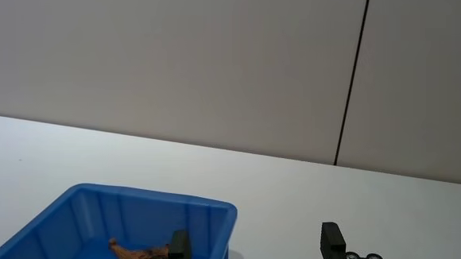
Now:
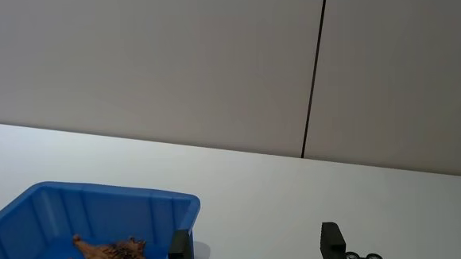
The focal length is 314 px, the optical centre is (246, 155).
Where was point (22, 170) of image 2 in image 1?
[58, 168]
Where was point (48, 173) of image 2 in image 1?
[83, 172]
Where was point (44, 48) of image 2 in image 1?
[82, 49]
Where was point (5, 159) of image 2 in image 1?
[42, 157]
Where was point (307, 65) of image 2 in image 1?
[346, 70]
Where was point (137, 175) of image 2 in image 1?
[168, 178]
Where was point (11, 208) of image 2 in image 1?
[52, 210]
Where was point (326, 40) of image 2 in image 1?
[367, 45]
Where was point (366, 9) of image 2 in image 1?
[412, 12]
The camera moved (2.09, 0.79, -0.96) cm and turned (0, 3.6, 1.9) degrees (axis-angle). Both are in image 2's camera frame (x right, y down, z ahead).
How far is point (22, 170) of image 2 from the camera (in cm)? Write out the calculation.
Match in image 1: (58, 168)
Lens distortion: small
Without the rotation = (58, 168) rotated by (0, -3.6, -1.9) degrees = (31, 175)
Shift in x = 31 − 22 = 9 px, too small to triangulate
Depth by eye ≈ 47.2 cm
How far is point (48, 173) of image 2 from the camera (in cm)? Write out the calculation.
Match in image 1: (83, 172)
Lens distortion: small
Without the rotation = (83, 172) rotated by (0, -3.6, -1.9) degrees = (58, 179)
Shift in x = 58 − 48 = 10 px
Pixels from centre = 58 − 246 = -188 px
Depth = (focal length × move right − pixels from centre × move ahead) / shift = (314 × 2.09 − (-188) × (-0.96)) / 10 = (656.26 − 180.48) / 10 = 475.78 / 10 = 47.6 cm
